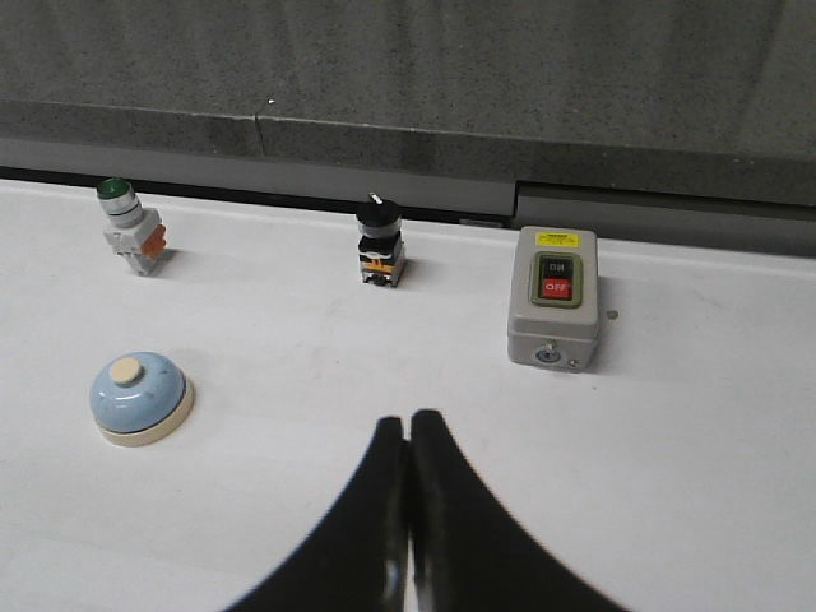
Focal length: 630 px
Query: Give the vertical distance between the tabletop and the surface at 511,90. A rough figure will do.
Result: Roughly 94mm.
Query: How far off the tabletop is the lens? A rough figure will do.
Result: Roughly 351mm.
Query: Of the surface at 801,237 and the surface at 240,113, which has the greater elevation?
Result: The surface at 240,113.
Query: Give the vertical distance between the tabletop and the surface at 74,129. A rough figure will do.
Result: Roughly 71mm.
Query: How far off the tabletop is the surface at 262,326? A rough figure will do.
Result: Roughly 0mm.
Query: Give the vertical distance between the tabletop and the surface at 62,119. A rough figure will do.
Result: Roughly 79mm.
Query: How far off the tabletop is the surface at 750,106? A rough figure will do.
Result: Roughly 95mm.
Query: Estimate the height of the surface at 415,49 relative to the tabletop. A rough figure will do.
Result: Roughly 94mm.
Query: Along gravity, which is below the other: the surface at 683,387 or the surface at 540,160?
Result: The surface at 683,387.
